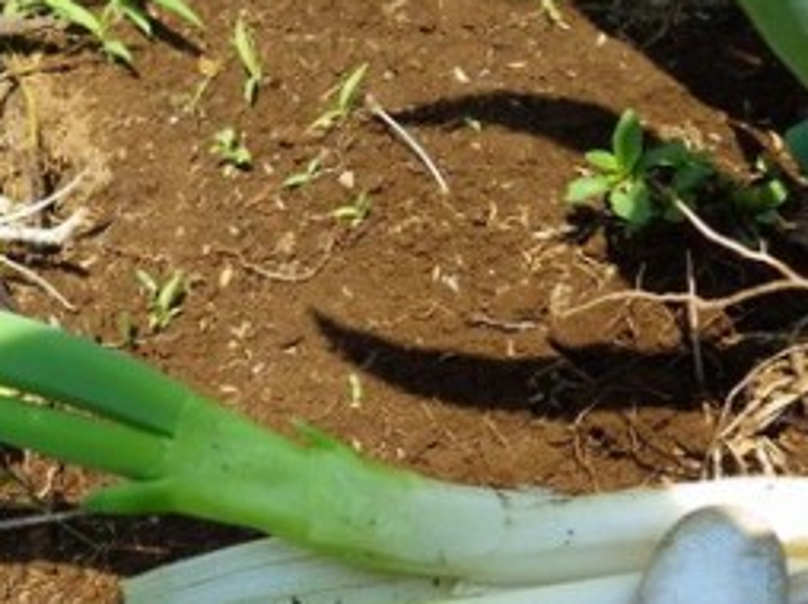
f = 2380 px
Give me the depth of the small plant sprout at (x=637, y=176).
About 59 centimetres
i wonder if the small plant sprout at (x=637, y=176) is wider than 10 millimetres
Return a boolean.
True
